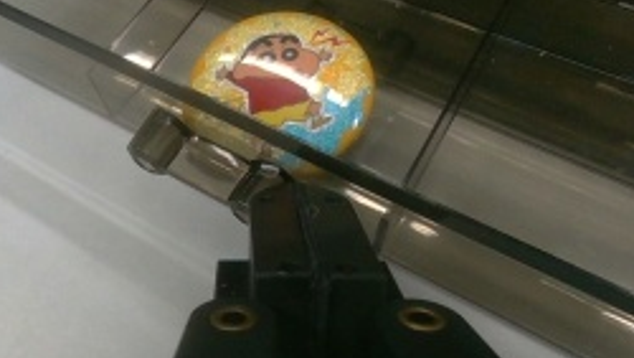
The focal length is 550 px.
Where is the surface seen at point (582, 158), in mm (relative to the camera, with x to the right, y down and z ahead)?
(74, -5, 167)

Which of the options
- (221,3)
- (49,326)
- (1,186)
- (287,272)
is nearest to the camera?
(287,272)

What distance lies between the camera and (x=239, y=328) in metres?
0.069

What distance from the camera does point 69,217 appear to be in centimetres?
15.3

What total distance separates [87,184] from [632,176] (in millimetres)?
155

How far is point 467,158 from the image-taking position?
0.167 meters

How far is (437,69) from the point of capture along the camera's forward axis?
0.179 m

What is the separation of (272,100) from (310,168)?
0.022 meters

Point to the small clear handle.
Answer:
(155, 138)

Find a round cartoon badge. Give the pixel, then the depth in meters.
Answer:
(292, 90), 0.109 meters

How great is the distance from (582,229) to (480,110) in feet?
0.143

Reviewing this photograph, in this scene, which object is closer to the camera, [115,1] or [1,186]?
[1,186]

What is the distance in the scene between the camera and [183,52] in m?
0.186

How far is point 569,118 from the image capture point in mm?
167

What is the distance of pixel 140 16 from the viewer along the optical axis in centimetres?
19.4

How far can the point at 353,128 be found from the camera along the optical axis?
11.9 cm

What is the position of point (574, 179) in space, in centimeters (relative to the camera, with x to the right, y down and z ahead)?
(7.1, 0.0, 16.5)

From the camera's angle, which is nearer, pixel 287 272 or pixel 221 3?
pixel 287 272

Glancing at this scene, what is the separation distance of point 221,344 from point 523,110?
0.434ft
